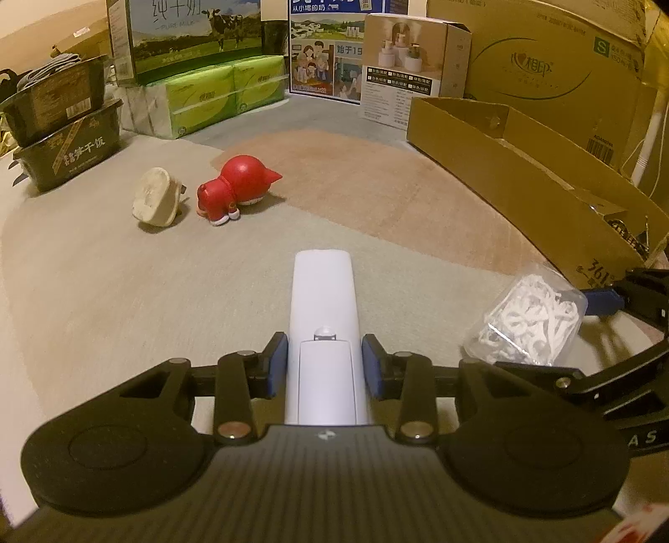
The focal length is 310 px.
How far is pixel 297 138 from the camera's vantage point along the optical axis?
0.389 meters

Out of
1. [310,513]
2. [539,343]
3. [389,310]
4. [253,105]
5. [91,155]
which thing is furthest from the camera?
[253,105]

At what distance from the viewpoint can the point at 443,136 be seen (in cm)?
31.5

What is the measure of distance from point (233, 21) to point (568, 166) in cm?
60.0

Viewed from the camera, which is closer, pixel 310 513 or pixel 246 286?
pixel 310 513

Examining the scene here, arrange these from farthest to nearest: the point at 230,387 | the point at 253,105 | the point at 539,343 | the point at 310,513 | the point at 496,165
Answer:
the point at 253,105 > the point at 496,165 > the point at 539,343 > the point at 230,387 > the point at 310,513

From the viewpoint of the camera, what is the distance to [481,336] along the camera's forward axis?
0.488 ft

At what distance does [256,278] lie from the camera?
20.5 cm

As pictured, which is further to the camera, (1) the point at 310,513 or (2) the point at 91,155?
(2) the point at 91,155

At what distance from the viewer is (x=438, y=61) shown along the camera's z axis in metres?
0.333

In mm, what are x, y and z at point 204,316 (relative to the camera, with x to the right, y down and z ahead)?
(-75, 32, 181)

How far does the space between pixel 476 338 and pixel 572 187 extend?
0.365 meters

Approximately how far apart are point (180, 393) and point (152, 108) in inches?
18.76

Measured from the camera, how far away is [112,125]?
36.7 centimetres

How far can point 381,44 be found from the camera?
365 millimetres

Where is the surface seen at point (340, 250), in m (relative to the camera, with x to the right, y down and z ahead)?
(0.010, -0.009, 0.213)

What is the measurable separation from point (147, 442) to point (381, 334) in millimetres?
144

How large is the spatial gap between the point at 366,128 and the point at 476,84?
0.747 feet

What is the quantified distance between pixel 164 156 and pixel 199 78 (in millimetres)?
137

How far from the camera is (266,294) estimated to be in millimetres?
195

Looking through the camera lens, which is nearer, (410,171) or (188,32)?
(410,171)

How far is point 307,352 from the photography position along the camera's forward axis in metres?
0.141

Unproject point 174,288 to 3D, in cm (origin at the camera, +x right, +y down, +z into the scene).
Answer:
(-10.3, 1.7, 19.6)
